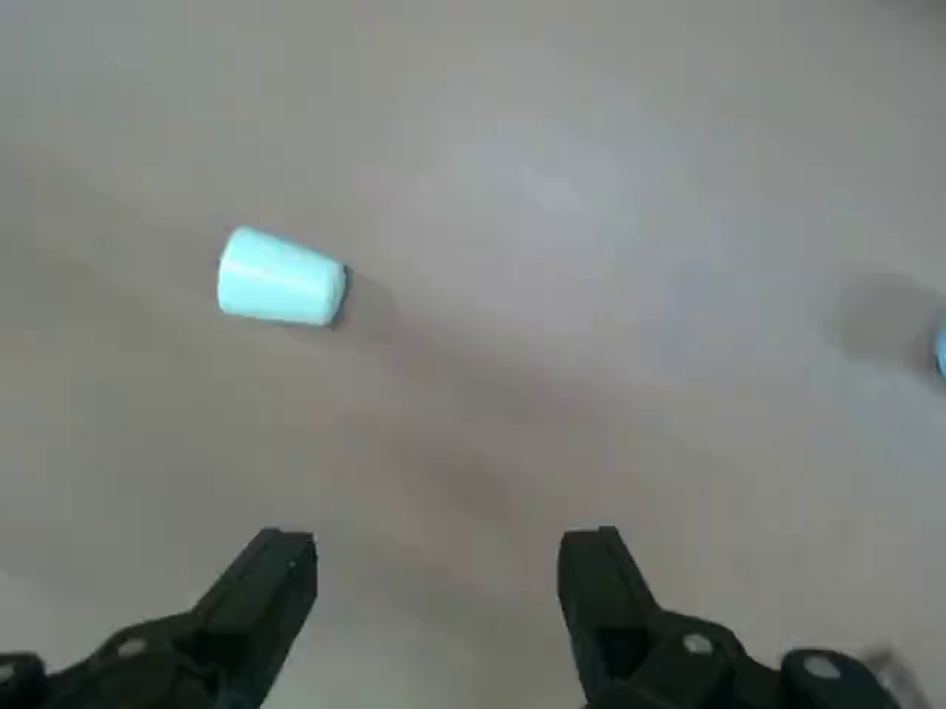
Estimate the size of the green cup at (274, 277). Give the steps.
True size ~ 10.4 cm
Edge pixels: (217, 266), (348, 292)
Size in the image = sqrt((348 - 217)**2 + (292 - 266)**2) = 134 px
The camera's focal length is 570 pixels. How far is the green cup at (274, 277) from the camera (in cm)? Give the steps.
Depth = focal length * true size / size in the image = 570 * 10.4 / 134 = 44.2 cm
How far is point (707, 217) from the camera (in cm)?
47.3
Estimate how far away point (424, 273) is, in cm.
49.9
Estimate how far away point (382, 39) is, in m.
0.469
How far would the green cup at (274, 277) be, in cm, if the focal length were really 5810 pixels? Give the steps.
Depth = focal length * true size / size in the image = 5810 * 10.4 / 134 = 450.9 cm
